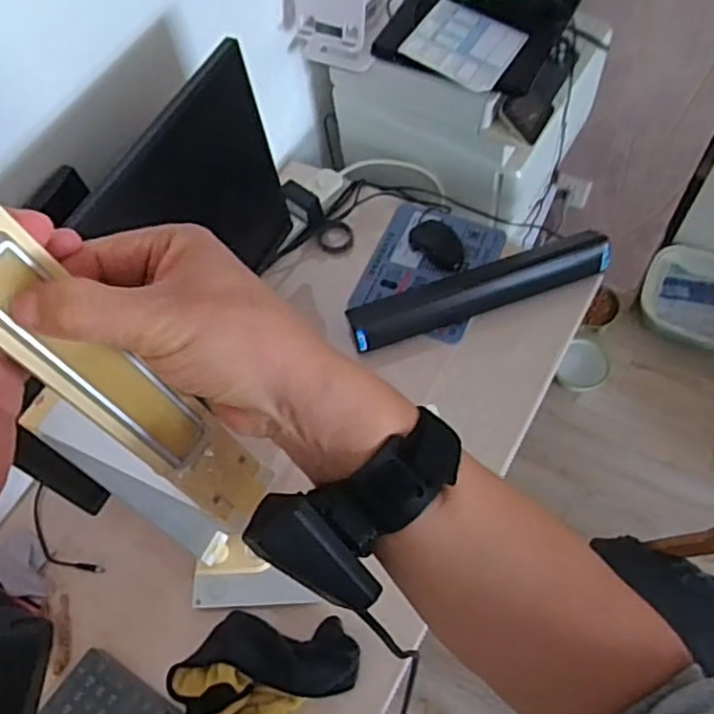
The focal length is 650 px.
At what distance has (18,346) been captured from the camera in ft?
0.915

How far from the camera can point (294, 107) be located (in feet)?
3.996

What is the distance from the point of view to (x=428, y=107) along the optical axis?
1.115 m

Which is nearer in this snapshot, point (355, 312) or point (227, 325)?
point (227, 325)

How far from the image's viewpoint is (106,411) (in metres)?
0.314

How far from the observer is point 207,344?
0.905 feet

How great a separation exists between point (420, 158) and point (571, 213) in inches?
26.56

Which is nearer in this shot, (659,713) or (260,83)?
(659,713)

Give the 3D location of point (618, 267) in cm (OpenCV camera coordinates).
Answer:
(73.4, -24.1, 181.7)

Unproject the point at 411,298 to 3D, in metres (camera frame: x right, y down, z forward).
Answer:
(0.087, -0.085, 1.019)

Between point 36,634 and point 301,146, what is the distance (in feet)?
3.671

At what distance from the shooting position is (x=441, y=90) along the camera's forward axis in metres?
1.068

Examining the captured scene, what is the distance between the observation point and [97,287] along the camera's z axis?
27.0 cm

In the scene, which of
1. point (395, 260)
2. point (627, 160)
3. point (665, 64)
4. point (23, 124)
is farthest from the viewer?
point (627, 160)

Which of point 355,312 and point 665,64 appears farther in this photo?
point 665,64

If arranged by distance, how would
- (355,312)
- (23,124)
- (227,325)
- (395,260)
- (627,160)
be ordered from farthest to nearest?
(627,160), (395,260), (355,312), (23,124), (227,325)

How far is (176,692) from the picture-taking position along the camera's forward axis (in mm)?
791

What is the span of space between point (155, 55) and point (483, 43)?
1.613 ft

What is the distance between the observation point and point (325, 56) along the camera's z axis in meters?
1.125

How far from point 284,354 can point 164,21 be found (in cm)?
76.3

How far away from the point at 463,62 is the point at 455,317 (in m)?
0.379

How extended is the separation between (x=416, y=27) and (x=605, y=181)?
2.576 feet

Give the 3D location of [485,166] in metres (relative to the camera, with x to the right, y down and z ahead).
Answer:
(0.224, -0.321, 1.148)
